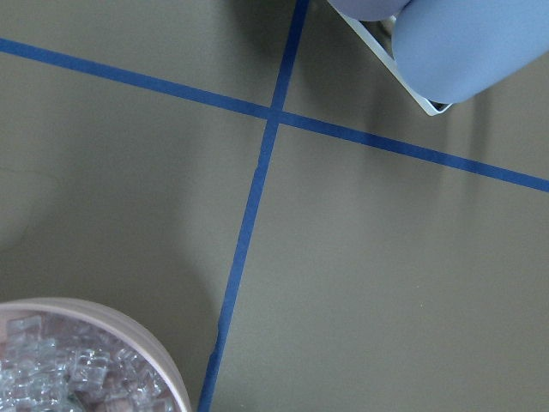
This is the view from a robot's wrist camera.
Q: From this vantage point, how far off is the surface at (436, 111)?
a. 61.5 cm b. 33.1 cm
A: b.
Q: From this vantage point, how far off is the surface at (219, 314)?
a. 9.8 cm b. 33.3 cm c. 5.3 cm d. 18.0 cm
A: b.
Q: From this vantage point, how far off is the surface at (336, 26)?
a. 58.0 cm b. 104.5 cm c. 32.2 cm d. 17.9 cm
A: c.
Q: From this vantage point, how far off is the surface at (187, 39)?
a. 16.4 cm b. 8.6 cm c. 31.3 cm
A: c.
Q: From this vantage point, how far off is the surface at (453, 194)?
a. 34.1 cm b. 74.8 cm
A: a.
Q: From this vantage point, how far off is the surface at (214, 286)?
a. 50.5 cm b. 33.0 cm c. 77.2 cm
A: b.
